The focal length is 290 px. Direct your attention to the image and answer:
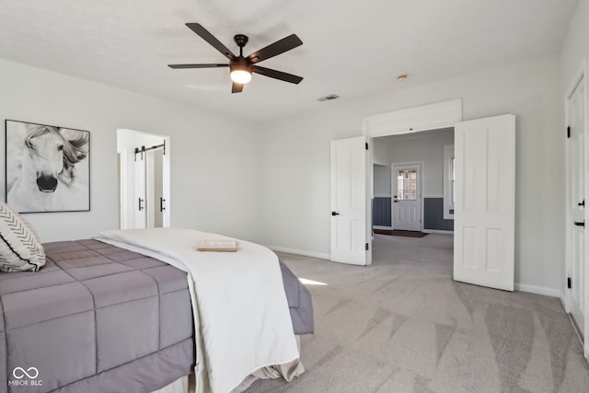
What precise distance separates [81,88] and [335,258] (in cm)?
433

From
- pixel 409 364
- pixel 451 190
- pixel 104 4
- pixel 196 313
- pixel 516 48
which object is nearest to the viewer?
pixel 196 313

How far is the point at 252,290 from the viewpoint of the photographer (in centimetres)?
159

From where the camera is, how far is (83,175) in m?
3.70

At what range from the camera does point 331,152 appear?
488 centimetres

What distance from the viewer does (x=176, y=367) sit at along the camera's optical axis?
137 cm

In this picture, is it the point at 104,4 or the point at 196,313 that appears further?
the point at 104,4

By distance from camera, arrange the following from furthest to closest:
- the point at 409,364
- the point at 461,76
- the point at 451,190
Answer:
1. the point at 451,190
2. the point at 461,76
3. the point at 409,364

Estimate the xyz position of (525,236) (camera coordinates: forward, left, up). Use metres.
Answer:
(3.32, -2.65, -0.45)

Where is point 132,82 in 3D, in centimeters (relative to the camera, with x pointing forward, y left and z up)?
(382, 215, 151)

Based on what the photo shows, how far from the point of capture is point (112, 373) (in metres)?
1.18

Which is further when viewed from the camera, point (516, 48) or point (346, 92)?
point (346, 92)

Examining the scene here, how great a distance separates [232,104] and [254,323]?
3976 millimetres

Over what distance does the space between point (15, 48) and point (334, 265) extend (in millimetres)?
4649

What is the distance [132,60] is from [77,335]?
3.10 m

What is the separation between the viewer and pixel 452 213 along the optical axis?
25.6 ft

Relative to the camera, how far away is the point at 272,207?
584 centimetres

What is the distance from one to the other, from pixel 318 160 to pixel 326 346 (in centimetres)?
352

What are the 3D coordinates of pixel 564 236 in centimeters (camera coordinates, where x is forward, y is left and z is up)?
(305, -285, -42)

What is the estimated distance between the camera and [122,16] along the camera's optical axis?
244 cm

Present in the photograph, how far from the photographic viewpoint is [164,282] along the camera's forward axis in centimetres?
139

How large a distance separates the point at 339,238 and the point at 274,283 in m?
3.21

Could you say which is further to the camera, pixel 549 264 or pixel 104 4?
pixel 549 264
